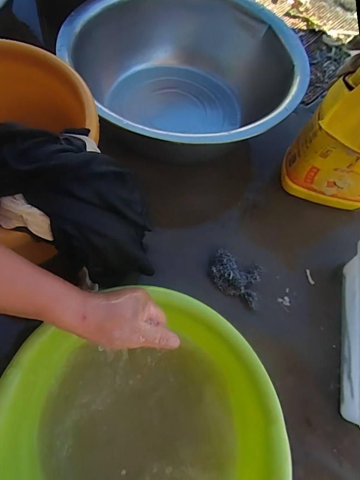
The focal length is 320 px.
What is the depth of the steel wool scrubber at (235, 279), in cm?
61.4
